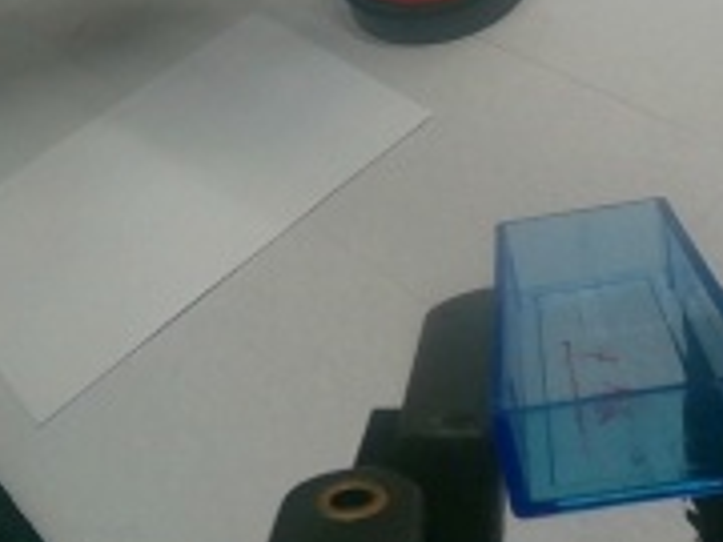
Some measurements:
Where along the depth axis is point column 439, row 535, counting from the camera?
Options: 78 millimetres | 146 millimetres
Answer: 78 millimetres
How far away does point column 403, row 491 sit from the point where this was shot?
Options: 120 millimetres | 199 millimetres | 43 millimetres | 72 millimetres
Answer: 72 millimetres
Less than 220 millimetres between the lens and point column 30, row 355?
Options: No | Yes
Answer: No
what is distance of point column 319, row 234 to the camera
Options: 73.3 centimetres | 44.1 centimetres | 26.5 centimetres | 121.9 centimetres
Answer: 26.5 centimetres
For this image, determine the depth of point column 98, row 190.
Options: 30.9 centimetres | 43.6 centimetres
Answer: 30.9 centimetres
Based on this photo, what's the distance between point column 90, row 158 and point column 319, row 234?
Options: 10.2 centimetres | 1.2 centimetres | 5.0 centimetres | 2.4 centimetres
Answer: 10.2 centimetres
